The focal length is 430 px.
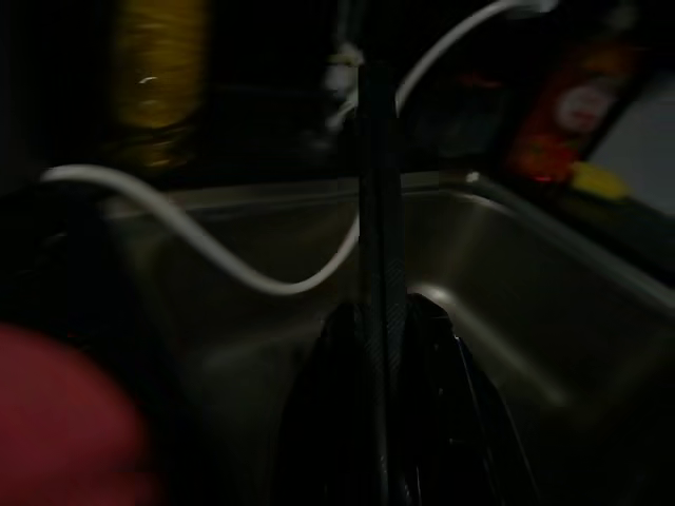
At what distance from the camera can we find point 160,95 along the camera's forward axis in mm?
360

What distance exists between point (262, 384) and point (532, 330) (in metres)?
0.377

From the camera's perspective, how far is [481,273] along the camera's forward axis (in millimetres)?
638

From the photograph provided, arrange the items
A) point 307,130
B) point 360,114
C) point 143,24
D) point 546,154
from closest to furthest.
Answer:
1. point 360,114
2. point 143,24
3. point 307,130
4. point 546,154

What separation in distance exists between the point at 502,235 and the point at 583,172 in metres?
0.170

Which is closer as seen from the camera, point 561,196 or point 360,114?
point 360,114

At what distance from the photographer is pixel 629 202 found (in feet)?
2.239

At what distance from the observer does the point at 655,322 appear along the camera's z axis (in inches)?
19.31

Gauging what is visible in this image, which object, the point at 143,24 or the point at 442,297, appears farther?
the point at 442,297

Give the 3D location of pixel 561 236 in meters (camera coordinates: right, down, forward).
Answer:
(0.290, -0.020, 0.566)

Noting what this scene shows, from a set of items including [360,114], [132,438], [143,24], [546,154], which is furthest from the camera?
[546,154]

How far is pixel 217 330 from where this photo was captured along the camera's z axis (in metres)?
0.461

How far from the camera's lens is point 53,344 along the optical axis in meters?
0.210

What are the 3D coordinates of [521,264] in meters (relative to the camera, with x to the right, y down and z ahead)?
(0.250, 0.017, 0.597)

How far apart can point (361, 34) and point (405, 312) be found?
0.465 metres

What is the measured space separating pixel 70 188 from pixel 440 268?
0.497 metres

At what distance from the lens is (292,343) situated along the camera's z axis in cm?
52.9

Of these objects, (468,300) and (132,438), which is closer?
(132,438)

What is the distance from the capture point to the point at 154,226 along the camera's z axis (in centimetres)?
35.2

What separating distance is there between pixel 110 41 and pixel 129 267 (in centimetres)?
18.1

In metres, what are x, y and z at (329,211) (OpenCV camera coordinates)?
(-0.014, -0.046, 0.484)

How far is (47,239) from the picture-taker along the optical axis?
271 mm

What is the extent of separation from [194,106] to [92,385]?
0.906ft
